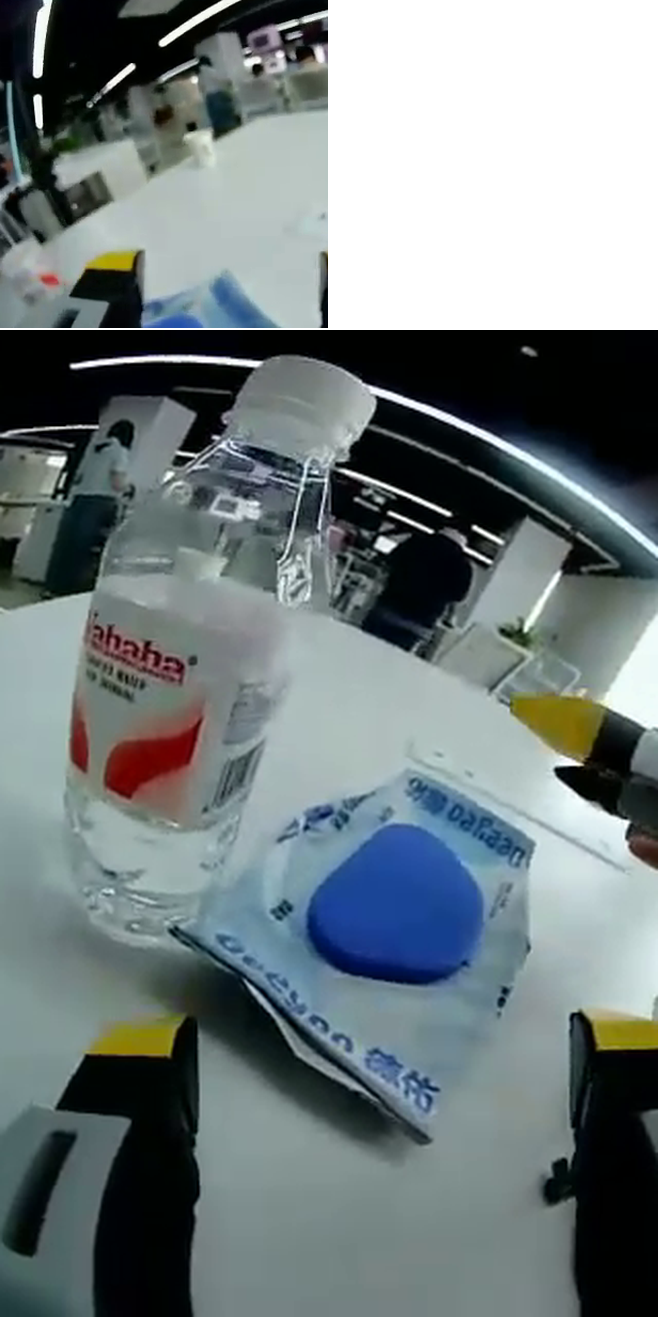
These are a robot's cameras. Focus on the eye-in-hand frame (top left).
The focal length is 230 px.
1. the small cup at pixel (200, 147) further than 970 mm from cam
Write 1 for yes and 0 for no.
0
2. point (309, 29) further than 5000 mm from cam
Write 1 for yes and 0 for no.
0
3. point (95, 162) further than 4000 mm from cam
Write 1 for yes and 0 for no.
0
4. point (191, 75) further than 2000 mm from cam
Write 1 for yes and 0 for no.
1
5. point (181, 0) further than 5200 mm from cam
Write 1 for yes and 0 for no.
0
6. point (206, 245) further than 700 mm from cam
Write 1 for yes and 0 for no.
0
